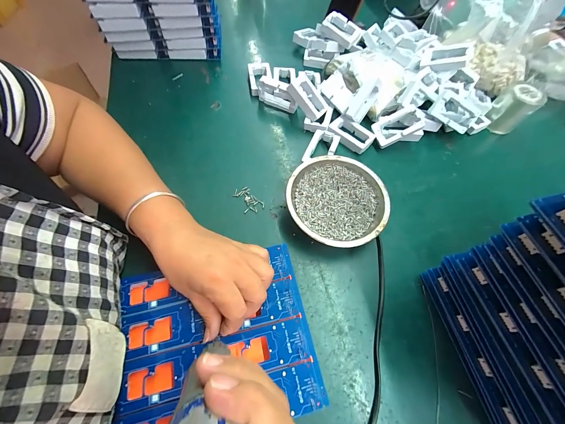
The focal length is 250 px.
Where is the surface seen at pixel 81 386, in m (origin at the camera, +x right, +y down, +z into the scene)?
(-0.133, 0.115, 0.165)

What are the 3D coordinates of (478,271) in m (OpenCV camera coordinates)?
(0.183, 0.056, 0.232)

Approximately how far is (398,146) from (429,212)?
0.12m

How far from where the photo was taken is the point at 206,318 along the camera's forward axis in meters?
0.24

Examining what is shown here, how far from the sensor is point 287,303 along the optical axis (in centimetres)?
26.7

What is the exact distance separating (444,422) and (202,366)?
0.27 m

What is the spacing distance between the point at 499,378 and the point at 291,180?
0.936 ft

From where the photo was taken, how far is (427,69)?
1.344 ft

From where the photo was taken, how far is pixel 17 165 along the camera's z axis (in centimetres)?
17.8

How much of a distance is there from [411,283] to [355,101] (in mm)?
284

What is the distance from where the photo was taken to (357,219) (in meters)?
0.32

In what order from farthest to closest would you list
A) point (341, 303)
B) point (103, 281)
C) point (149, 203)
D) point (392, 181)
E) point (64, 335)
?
point (392, 181) → point (341, 303) → point (149, 203) → point (103, 281) → point (64, 335)

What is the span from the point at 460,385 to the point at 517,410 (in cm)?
4.4

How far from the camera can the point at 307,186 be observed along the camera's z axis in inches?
12.87

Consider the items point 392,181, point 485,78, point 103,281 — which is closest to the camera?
point 103,281

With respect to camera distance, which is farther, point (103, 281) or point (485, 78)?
point (485, 78)

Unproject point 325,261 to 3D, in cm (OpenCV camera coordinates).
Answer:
(5.3, 6.1, 30.6)

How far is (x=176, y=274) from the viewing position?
0.23 metres

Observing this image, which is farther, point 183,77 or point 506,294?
point 183,77

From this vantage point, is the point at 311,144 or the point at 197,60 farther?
the point at 197,60

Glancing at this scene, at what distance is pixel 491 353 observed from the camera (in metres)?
0.23

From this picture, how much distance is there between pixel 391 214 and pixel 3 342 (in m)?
0.38

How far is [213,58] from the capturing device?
46.9 cm
